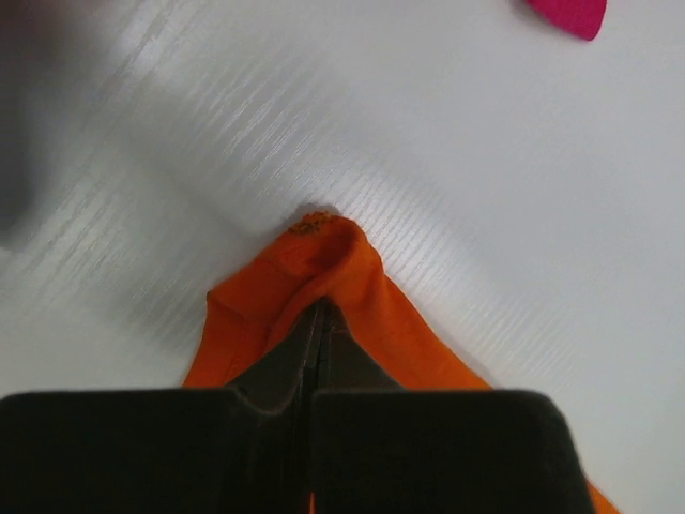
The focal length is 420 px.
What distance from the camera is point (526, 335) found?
19.1cm

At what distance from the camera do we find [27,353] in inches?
5.14

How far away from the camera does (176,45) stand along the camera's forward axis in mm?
115

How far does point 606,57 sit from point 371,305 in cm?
12.9

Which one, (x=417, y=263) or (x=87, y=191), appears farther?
(x=417, y=263)

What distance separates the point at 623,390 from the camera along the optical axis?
22.7 centimetres

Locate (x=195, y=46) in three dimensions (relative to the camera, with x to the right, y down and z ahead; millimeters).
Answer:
(-42, -60, 117)

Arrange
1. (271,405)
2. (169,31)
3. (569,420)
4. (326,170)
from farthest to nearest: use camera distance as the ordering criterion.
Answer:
(569,420) → (326,170) → (169,31) → (271,405)

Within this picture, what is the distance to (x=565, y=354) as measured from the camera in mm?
204

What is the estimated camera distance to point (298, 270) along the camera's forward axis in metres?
0.14

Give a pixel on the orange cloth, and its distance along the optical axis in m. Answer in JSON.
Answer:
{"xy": [332, 257], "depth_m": 0.144}

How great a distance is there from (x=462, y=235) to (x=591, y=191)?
0.06m

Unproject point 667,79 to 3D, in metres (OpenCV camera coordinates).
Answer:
(0.130, -0.074, 0.168)

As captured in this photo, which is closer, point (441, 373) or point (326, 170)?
point (326, 170)

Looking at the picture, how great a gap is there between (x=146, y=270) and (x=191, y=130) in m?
0.05

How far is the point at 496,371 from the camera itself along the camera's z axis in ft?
0.63

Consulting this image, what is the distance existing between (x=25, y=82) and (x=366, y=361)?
11.3 centimetres

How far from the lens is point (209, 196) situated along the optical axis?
0.430 feet
